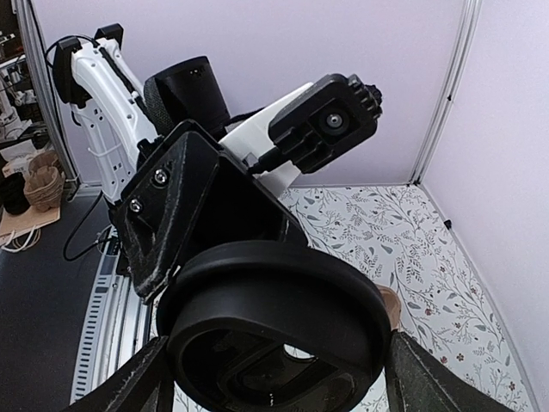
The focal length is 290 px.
1. the spot at (349, 225) further than 200 cm from cam
Options: No | Yes
No
2. Between the spot at (441, 284) and the spot at (210, 297), which is further from where the shot was taken?
Options: the spot at (441, 284) | the spot at (210, 297)
the spot at (441, 284)
3. Ranking the spot at (343, 98) and the spot at (58, 229) by distance from the camera, which comes out farther?
Options: the spot at (343, 98) | the spot at (58, 229)
the spot at (58, 229)
4. distance camera the spot at (387, 28)
Options: 54.9 cm | 26.8 cm
54.9 cm
5. Checking: how far is the spot at (441, 42) from my camera right now?
Options: 56.9 cm | 37.1 cm | 24.2 cm
56.9 cm
6. Please determine how far apart the spot at (58, 229) and the spot at (210, 297) are.
Options: 74.3 cm | 45.9 cm
74.3 cm
